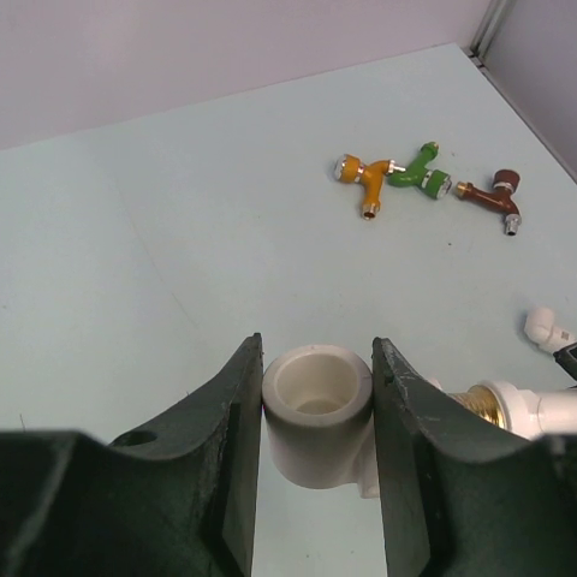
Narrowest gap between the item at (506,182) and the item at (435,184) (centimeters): 1.0 cm
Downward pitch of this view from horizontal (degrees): 63 degrees
